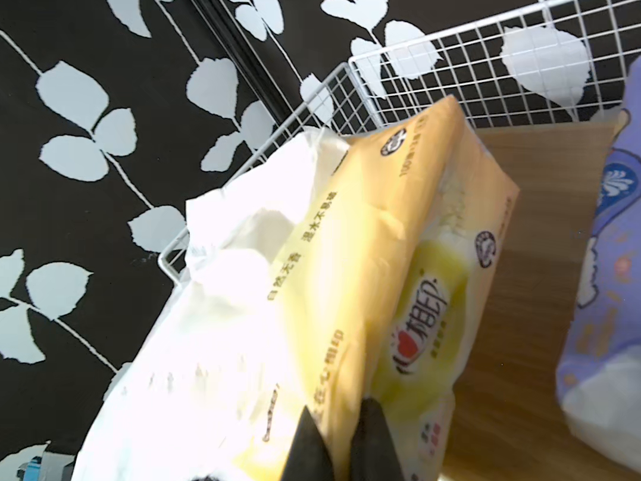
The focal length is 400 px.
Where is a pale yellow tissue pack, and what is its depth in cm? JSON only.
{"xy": [383, 269], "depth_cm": 9.3}
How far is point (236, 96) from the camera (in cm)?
74.5
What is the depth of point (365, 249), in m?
0.10
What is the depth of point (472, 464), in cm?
13.8
